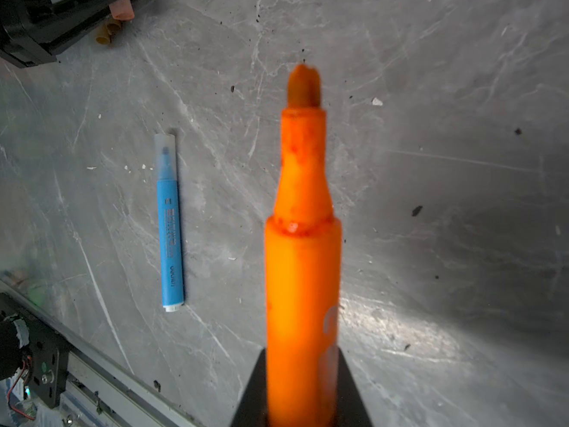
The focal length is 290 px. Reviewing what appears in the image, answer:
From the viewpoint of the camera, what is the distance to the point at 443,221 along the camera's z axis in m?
0.144

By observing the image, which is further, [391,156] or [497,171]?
[391,156]

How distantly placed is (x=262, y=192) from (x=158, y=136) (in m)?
0.105

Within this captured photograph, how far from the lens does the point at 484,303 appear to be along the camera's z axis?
5.36 inches

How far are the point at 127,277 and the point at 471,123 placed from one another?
0.980 feet

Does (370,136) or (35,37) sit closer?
(370,136)

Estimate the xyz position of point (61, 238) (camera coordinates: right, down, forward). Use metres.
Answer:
(-0.260, 0.026, 0.355)

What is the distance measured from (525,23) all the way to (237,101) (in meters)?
0.168

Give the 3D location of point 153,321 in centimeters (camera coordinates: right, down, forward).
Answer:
(-11.5, 8.8, 26.8)

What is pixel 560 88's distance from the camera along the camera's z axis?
0.384 feet

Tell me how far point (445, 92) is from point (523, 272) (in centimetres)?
8.7

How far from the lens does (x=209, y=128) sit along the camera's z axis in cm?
22.5

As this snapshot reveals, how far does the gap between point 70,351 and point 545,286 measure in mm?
430

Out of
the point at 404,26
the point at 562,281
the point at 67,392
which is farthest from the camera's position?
the point at 67,392

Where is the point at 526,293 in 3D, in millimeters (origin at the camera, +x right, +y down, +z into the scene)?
(109, 33, 127)

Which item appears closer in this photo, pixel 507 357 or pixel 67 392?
pixel 507 357

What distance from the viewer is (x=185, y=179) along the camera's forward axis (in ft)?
0.792

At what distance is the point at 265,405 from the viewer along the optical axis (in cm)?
6.6

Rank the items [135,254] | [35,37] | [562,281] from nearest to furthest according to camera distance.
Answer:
1. [562,281]
2. [35,37]
3. [135,254]

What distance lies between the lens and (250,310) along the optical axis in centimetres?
21.0

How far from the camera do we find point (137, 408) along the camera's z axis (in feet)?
0.915

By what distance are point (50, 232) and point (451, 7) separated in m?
0.451

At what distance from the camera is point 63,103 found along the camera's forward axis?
0.348 metres
